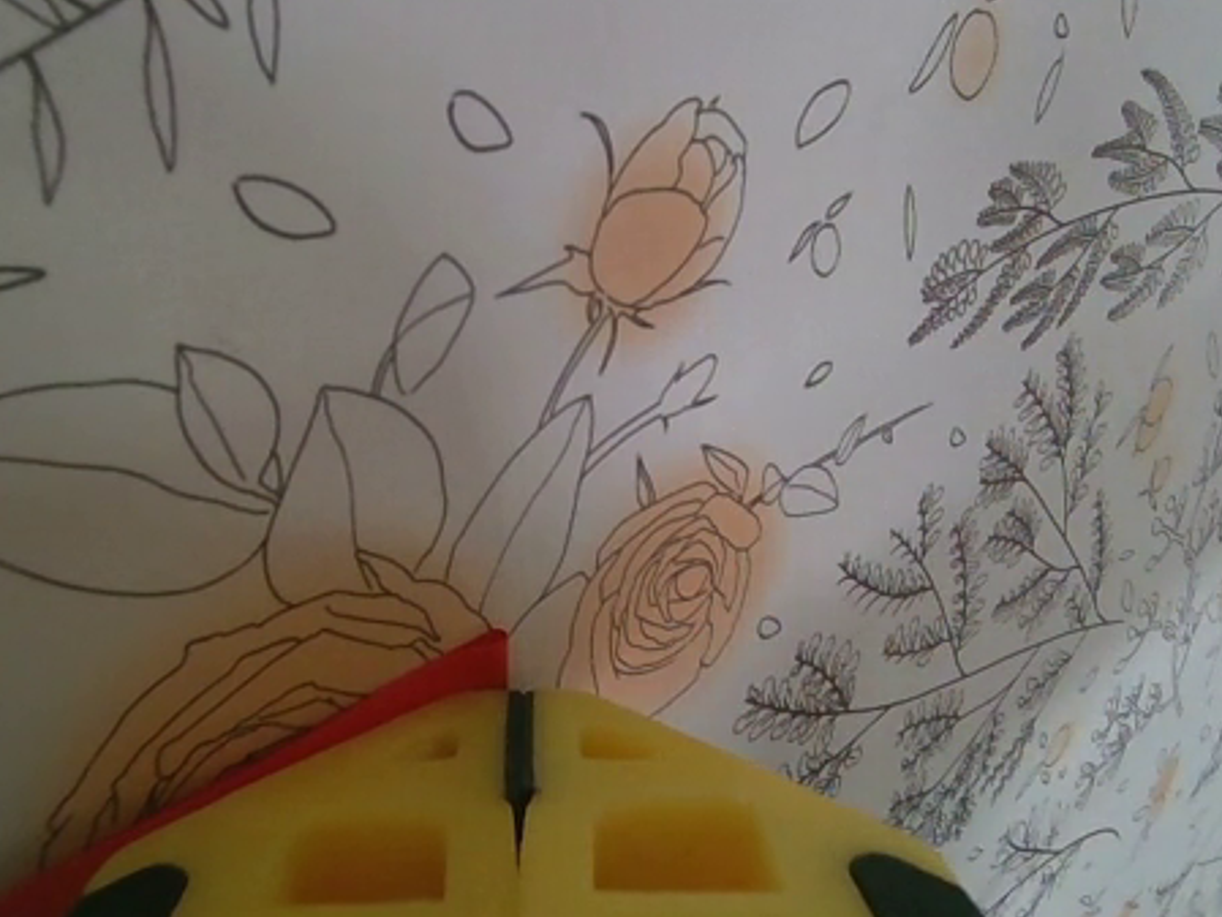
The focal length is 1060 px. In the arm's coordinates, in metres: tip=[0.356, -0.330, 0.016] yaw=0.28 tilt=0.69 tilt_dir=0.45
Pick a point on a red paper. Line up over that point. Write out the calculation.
Red paper: at (420, 681)
Spot straight below the gripper: (505, 731)
Offset right in the image ≈ -0.009 m
Offset up in the image ≈ 0.010 m
Image right, in the arm's axes = (cos(yaw), sin(yaw)) = (cos(0.28), sin(0.28)) = (0.961, 0.276)
Image up, in the arm's axes = (-sin(yaw), cos(yaw)) = (-0.276, 0.961)
Move = offset right · image right + offset up · image up = -0.009 · (0.961, 0.276) + 0.010 · (-0.276, 0.961) = (-0.011, 0.007) m
Target = tip + move = (0.356, -0.330) + (-0.011, 0.007) = (0.345, -0.323) m
Distance to move = √((-0.011)² + 0.007²) = 0.013 m
Lined up to begin with (within 0.02 m)? 0.013 < 0.02, so yes
